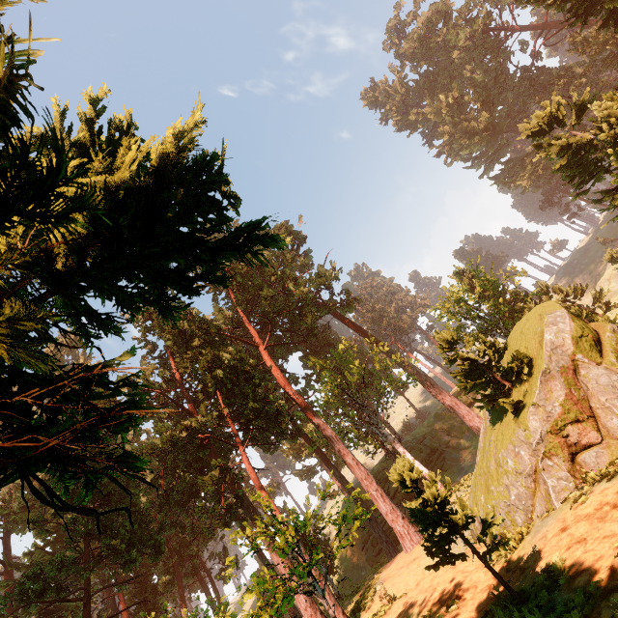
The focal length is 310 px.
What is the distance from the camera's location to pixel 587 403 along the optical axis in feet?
32.3

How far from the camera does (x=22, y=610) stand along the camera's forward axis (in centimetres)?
3759

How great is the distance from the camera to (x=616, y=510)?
21.6ft

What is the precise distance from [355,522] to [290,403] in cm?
3055

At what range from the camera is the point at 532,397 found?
10.7 metres

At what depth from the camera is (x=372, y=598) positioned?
670 inches

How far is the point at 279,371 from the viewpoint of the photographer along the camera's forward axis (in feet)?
96.4

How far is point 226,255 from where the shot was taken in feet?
13.4

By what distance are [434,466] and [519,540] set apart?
33.3m

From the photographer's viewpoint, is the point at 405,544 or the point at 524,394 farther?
the point at 405,544

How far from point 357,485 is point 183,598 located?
75.5 ft

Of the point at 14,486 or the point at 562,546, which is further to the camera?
the point at 14,486

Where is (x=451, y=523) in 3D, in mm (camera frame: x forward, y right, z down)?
(7672, 3536, 5334)

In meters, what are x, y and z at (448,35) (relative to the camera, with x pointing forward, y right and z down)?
(56.75, 25.63, -50.28)

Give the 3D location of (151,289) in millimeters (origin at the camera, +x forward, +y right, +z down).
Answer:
(3701, -1891, -237)

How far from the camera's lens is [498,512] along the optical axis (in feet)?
35.2

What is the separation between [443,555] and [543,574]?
1996mm

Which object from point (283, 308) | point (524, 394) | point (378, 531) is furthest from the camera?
point (283, 308)

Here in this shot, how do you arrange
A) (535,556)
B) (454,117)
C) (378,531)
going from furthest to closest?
(454,117)
(378,531)
(535,556)

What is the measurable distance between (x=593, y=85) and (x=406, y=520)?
207ft

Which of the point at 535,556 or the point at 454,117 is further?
the point at 454,117

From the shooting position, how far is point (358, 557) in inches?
1419

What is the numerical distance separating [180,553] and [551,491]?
41547 mm
